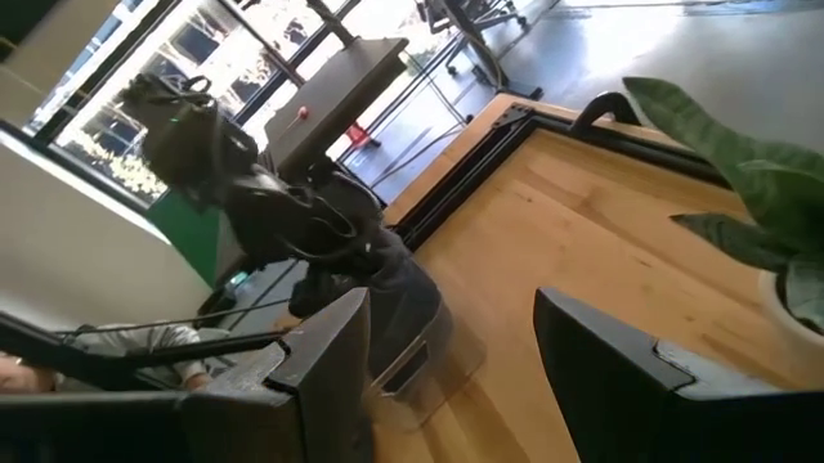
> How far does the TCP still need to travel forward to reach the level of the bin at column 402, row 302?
0.334 m.
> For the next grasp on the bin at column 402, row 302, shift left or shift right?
Left.
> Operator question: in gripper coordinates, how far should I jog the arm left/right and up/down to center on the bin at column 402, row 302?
0.031 m to the left, then 0.193 m down.
